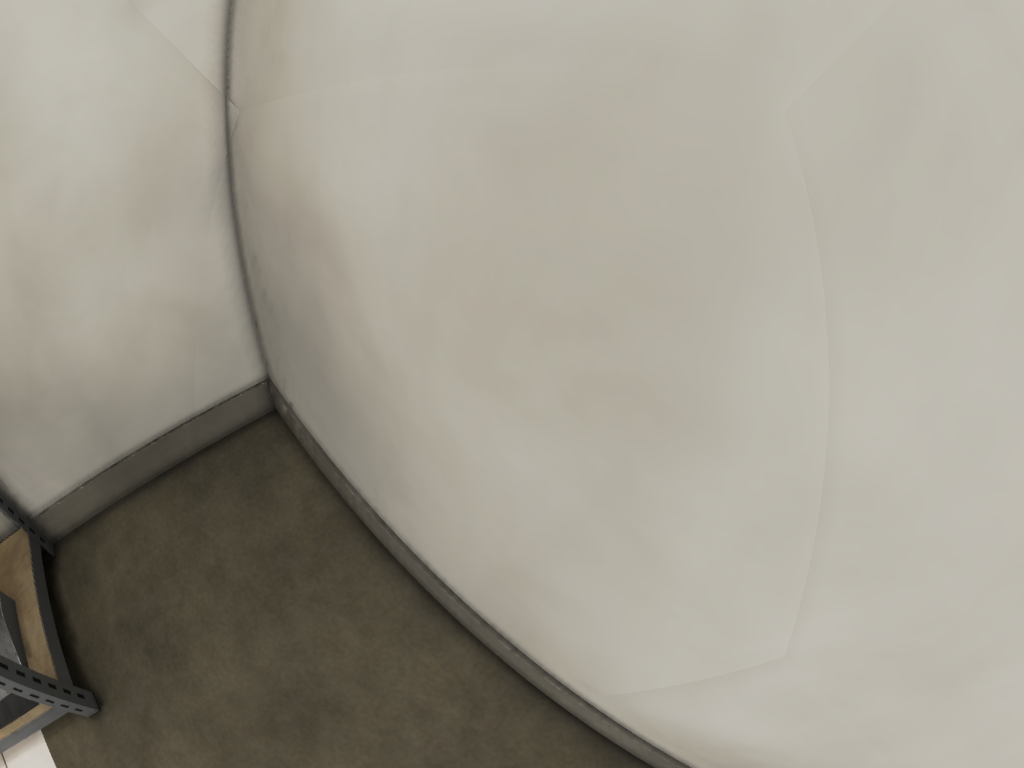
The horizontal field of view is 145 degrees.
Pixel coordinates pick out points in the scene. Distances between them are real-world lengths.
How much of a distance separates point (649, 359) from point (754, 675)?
0.873ft

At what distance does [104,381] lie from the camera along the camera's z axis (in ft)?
1.526

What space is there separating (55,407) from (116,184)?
16.17 inches

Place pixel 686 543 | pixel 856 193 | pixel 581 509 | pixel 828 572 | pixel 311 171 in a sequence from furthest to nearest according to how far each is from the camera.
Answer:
1. pixel 311 171
2. pixel 581 509
3. pixel 686 543
4. pixel 828 572
5. pixel 856 193

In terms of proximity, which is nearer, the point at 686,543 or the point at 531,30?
the point at 531,30

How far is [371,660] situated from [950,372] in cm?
73.0

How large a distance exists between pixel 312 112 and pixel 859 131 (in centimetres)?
38.4

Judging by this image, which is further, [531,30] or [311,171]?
[311,171]

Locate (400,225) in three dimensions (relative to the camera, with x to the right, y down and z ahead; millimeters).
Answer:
(-77, -110, 257)

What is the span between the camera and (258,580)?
0.559 metres

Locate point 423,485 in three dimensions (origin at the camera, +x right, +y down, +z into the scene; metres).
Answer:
(-0.097, 0.111, 0.425)

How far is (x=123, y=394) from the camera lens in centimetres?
51.0

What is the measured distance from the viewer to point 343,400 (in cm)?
48.6

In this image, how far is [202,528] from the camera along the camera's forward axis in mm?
593

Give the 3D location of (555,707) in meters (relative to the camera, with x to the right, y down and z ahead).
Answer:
(0.070, 0.521, 0.501)

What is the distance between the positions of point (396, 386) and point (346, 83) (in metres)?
0.267

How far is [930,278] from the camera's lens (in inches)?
3.19

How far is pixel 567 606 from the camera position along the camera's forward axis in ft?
1.112

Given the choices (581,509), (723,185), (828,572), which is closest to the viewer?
(723,185)

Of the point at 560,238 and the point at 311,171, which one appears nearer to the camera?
the point at 560,238

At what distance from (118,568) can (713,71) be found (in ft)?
3.404

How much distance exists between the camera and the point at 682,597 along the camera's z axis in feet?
0.757

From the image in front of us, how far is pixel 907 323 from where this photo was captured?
93mm
